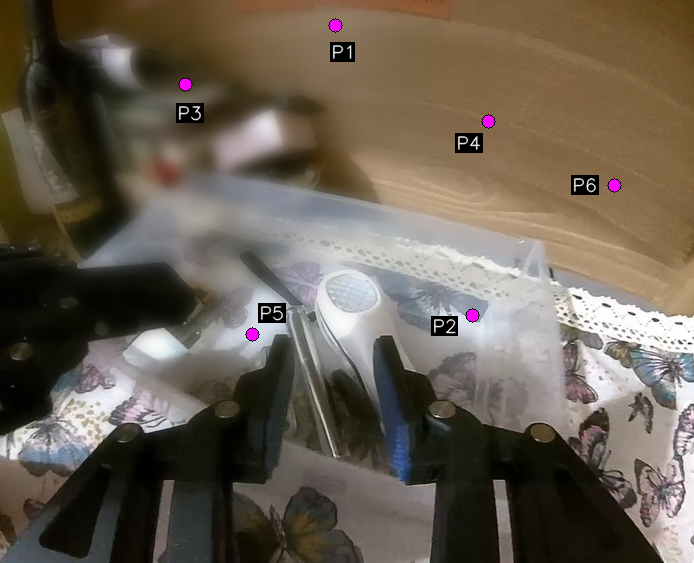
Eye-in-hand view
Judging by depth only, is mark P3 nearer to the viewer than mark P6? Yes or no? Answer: No.
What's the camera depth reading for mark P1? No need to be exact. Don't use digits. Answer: Two hundred thirty-two millimetres.
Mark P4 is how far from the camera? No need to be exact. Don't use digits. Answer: Two hundred forty-seven millimetres.
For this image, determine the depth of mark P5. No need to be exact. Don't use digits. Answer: Two hundred nineteen millimetres.
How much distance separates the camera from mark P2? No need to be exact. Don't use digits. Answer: Two hundred forty-one millimetres.
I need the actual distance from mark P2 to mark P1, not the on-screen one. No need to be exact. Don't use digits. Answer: Two hundred seventy-one millimetres.
